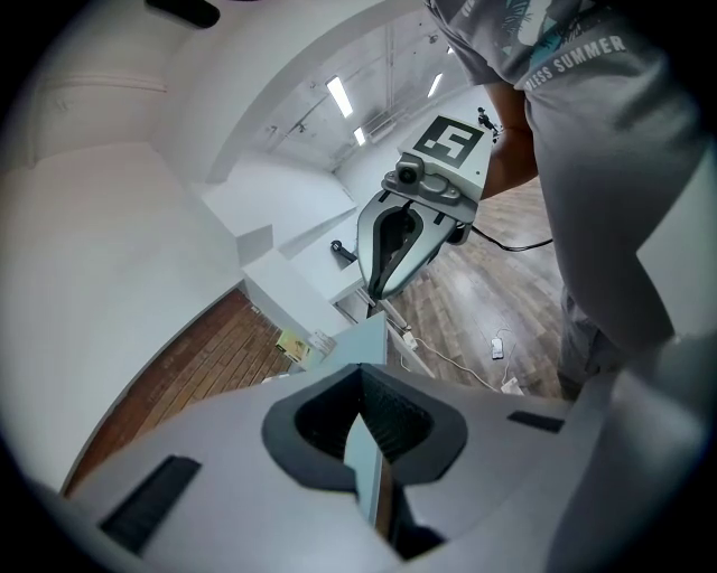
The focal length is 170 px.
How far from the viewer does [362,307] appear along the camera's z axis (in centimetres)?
245.7

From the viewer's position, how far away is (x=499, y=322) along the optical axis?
104.3cm

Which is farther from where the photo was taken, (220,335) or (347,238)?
(347,238)

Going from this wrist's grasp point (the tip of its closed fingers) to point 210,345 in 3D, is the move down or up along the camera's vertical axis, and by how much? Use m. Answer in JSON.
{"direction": "down", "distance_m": 0.300}

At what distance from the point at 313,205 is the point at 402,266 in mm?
2951

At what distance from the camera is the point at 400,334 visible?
1.741 metres

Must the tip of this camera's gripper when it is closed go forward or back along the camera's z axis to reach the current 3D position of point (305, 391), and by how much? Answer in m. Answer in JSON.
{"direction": "back", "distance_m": 0.035}

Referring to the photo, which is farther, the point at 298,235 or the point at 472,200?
the point at 298,235

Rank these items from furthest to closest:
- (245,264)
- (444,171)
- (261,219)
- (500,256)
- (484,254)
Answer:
1. (484,254)
2. (500,256)
3. (261,219)
4. (245,264)
5. (444,171)

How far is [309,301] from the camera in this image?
1353 millimetres

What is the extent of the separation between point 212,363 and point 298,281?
0.864 meters

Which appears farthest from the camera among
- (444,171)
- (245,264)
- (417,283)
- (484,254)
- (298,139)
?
(298,139)

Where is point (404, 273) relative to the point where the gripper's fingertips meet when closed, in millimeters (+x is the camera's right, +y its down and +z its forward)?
(30, -62, 30)

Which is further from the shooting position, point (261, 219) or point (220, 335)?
point (261, 219)

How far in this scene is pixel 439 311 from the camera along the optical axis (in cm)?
159.8

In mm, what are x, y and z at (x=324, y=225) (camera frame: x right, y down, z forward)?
(-605, -996, 2726)

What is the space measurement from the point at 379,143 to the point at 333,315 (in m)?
5.563

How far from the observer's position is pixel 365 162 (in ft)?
15.217

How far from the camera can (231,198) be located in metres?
0.968

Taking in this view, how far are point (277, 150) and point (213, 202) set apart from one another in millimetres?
2629

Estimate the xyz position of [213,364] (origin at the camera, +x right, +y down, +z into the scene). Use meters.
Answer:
(-0.820, 0.450, 0.710)

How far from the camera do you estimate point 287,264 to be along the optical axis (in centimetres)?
136.4

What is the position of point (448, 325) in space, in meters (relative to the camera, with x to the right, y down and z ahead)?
(0.801, 0.372, 1.396)

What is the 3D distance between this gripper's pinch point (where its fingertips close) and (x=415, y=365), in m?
1.061

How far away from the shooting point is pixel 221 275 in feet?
2.905

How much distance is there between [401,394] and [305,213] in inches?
101.13

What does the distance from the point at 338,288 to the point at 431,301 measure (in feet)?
3.434
